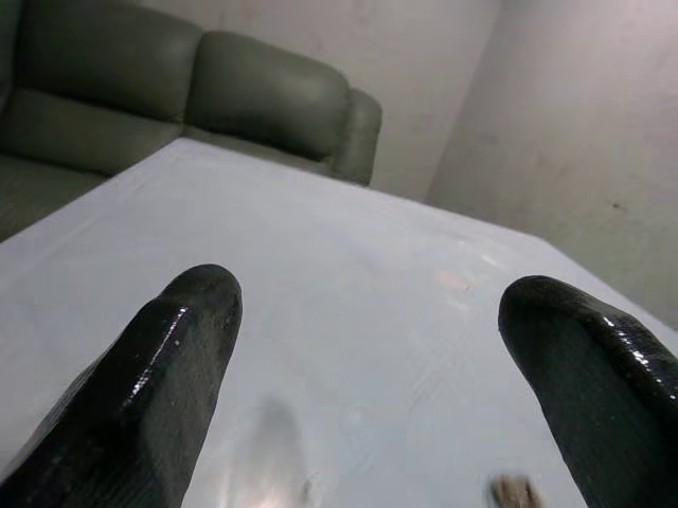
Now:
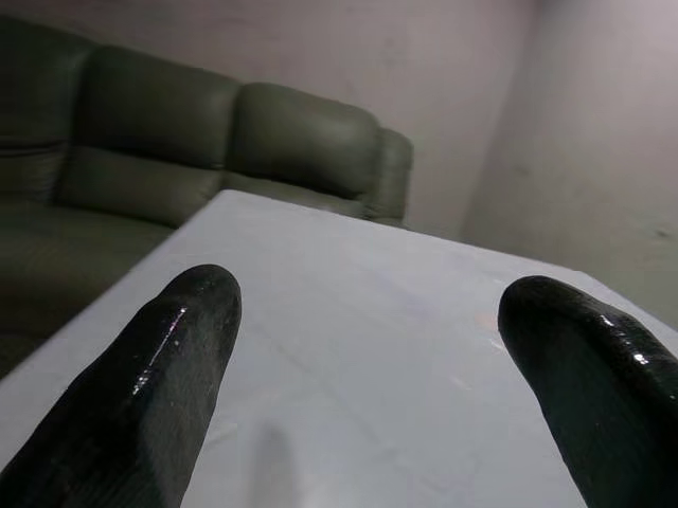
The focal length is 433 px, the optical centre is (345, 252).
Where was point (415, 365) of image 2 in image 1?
[372, 320]
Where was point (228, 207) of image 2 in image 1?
[182, 158]
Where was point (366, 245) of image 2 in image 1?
[328, 202]
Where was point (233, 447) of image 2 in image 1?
hidden
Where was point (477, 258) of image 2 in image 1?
[441, 221]
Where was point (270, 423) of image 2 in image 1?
hidden
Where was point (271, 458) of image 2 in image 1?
hidden
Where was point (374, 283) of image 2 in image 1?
[335, 239]
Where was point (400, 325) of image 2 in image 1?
[359, 281]
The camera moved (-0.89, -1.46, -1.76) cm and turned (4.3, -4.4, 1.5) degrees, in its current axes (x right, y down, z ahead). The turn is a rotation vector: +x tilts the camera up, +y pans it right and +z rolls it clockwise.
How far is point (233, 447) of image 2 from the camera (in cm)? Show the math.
Match in image 1: hidden, so can't triangulate
Depth by eye: about 22.9 cm
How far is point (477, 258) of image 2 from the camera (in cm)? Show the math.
Match in image 1: (441, 221)
Lens distortion: small
Corrected for the turn = (441, 221) rotated by (-4.3, 4.4, -1.5) degrees = (476, 250)
Shift in y = 250 - 258 = -8 px, too small to triangulate
Depth by eye: about 80.2 cm
